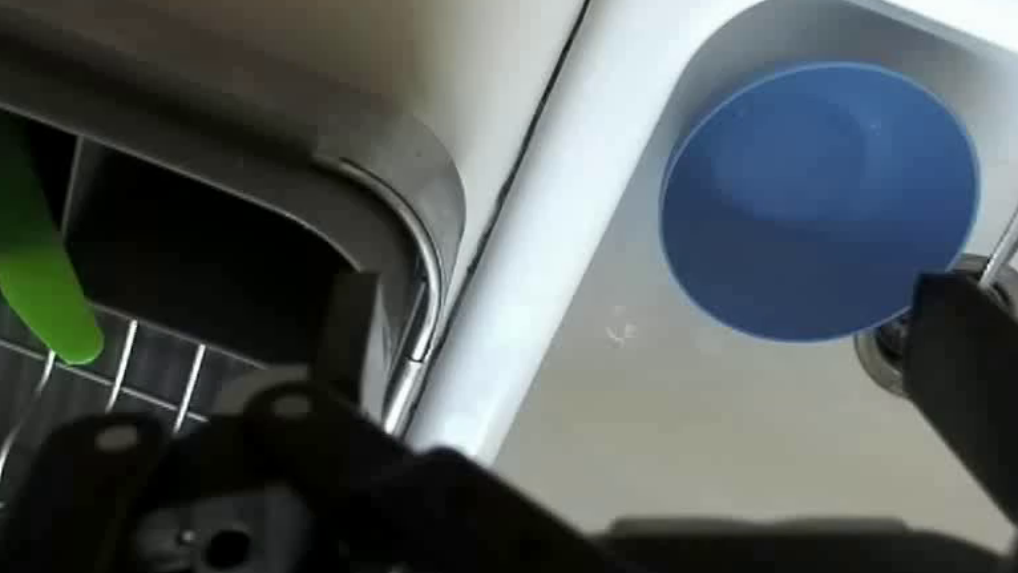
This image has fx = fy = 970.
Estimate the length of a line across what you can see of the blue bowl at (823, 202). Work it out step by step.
Real span ≈ 17.1 cm
Opposite edges: (706, 311), (927, 90)
Apparent span = √((927 − 706)² + (311 − 90)²) = 313 px
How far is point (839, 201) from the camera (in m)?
0.61
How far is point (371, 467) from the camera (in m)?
0.10
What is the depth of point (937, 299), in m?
0.15
